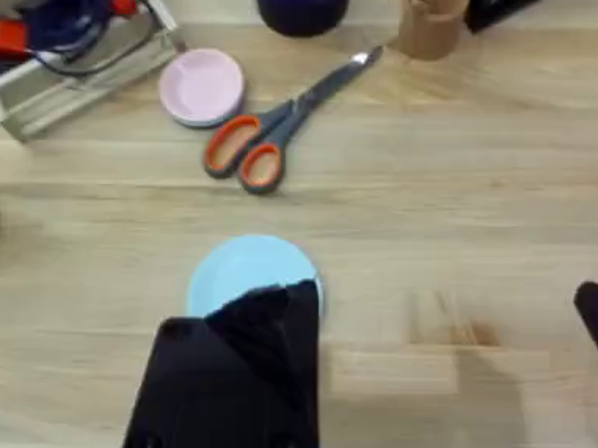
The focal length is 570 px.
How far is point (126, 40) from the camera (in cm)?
54.1
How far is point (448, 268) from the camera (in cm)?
49.5
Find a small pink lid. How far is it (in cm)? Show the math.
Position in the image: (203, 76)
Edge pixels: (160, 88), (242, 88)
Apparent size = 242 − 160 = 82 px
Real size ≈ 7.8 cm
Distance from the camera = focal length × real size ÷ apparent size = 570 × 7.8 ÷ 82 = 54.2 cm
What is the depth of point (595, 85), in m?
0.545
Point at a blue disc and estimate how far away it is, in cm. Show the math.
Position in the image: (255, 261)
Edge pixels: (190, 278), (315, 271)
Apparent size = √((315 − 190)² + (278 − 271)²) = 125 px
Real size ≈ 10.9 cm
Distance from the camera = focal length × real size ÷ apparent size = 570 × 10.9 ÷ 125 = 49.7 cm
